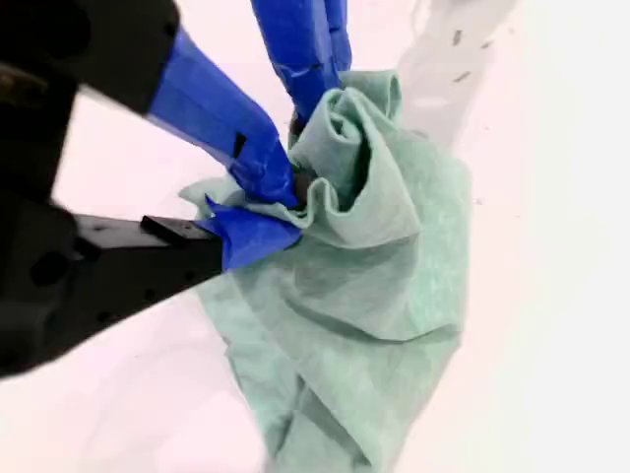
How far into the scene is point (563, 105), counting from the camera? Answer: 8.5 inches
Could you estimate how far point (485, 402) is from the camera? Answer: 6.8 inches
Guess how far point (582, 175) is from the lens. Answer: 7.8 inches
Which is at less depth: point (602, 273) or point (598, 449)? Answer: point (598, 449)
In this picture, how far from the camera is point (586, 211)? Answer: 7.5 inches
